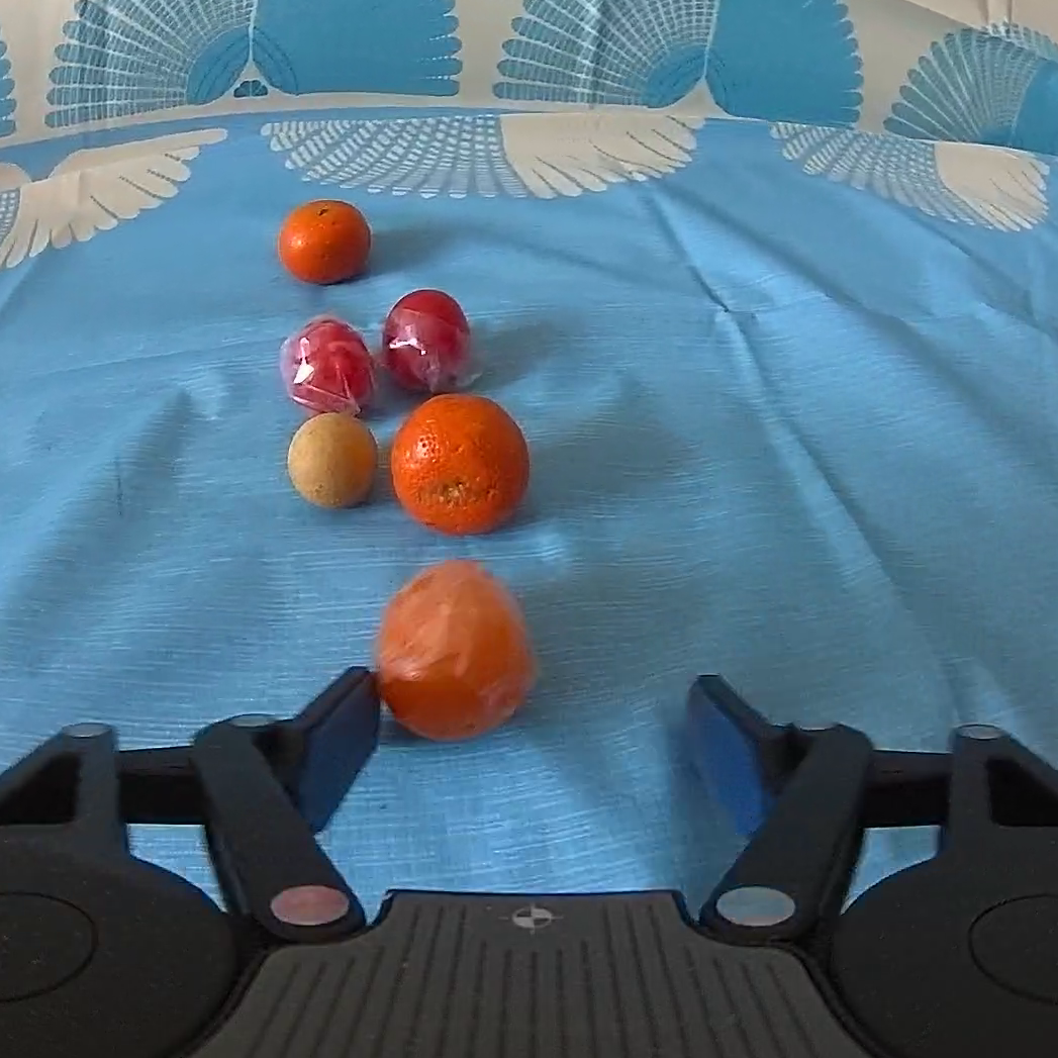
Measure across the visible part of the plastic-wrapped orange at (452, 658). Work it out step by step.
Actual size ≈ 3.7 cm
Endpoints: (430, 567), (472, 736)
Apparent size = √((472 - 430)² + (736 - 567)²) = 174 px
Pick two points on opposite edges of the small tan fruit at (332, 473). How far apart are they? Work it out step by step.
Actual size ≈ 2.7 cm
Endpoints: (332, 412), (332, 508)
Apparent size = 508 - 412 = 96 px
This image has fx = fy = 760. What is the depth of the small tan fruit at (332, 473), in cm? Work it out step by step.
Depth = focal length × actual size / apparent size = 760 × 2.7 / 96 = 21.4 cm
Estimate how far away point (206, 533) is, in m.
0.20
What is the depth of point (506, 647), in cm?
15.1
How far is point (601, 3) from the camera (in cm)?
41.2
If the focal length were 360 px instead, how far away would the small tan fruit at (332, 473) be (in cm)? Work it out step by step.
Depth = focal length × actual size / apparent size = 360 × 2.7 / 96 = 10.1 cm
